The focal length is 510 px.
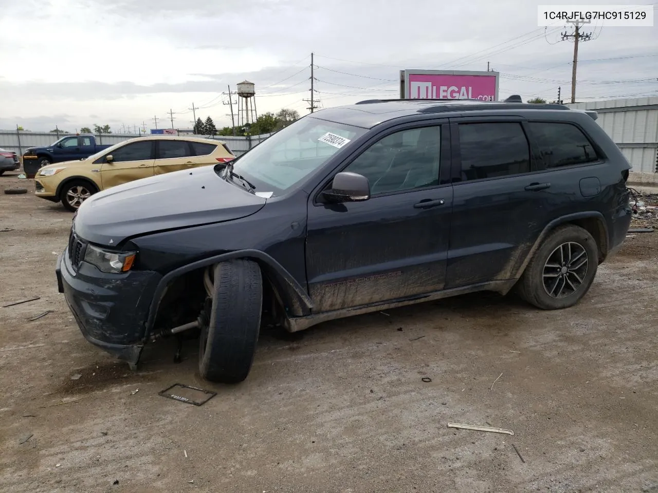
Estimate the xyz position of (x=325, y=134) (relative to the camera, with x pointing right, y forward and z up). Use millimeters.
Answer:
(-30, 4012, 875)

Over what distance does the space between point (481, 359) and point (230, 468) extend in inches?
79.7

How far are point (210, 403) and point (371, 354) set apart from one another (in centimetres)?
125

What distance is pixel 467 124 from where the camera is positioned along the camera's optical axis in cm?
404

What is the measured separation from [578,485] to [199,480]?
72.5 inches

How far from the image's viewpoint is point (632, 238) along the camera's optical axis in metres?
7.66

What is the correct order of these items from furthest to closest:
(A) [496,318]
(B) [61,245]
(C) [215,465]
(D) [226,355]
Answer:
(B) [61,245] → (A) [496,318] → (D) [226,355] → (C) [215,465]

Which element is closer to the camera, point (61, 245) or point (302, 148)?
point (302, 148)

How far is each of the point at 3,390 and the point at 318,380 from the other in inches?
79.8

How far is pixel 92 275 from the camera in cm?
313

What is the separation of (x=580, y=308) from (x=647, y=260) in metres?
2.38

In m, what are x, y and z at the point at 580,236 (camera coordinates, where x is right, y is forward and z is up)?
(2.20, 4.48, 0.09)

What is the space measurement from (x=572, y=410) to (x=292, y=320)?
1.86 meters

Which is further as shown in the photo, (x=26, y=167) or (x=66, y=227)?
(x=26, y=167)

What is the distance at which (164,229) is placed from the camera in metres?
3.12

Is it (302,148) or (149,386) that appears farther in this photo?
(302,148)

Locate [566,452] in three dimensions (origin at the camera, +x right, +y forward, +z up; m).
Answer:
(1.26, 2.72, -1.09)

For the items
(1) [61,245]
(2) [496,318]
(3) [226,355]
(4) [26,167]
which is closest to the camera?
(3) [226,355]

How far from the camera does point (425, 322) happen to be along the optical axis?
14.5 ft

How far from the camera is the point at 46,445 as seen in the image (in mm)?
2764

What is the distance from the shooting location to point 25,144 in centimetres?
2916

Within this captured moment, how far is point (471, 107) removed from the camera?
164 inches

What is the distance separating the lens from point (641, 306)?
4.81 meters
